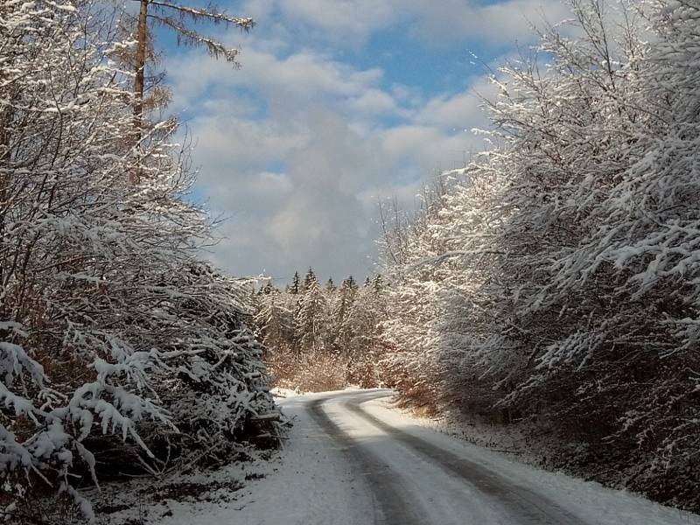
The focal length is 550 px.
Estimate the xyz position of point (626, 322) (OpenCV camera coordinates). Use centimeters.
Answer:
(472, 103, 941)

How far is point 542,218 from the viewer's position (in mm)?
10719

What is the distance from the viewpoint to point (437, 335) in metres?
19.2

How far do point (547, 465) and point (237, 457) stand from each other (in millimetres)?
7151

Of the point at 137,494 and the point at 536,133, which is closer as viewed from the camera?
the point at 137,494

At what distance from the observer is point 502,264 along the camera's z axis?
1194 centimetres

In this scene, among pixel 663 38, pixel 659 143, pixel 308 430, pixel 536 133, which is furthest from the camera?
pixel 308 430

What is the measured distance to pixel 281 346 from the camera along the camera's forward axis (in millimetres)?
57281

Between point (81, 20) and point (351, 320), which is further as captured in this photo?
point (351, 320)

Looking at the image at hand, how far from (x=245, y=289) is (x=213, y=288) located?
138 centimetres

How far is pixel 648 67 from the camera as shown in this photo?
29.4 ft

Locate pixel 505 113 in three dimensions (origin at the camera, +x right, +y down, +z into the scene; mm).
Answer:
(3429, -3294, 12141)

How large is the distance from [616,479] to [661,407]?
2011 millimetres

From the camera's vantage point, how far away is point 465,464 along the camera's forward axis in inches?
472

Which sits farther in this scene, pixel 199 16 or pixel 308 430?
pixel 308 430

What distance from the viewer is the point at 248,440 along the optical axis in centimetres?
1376

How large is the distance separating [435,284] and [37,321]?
38.2 feet

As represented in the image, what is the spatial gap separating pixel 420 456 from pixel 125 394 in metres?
9.06

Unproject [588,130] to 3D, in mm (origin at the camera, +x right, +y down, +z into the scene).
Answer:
(4485, -2477, 10344)

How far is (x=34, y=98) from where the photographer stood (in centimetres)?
690

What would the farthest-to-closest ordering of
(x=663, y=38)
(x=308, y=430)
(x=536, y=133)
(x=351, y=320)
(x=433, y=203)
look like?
(x=351, y=320)
(x=433, y=203)
(x=308, y=430)
(x=536, y=133)
(x=663, y=38)

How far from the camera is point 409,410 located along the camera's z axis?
26.0 m

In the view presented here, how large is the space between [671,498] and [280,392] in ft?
102
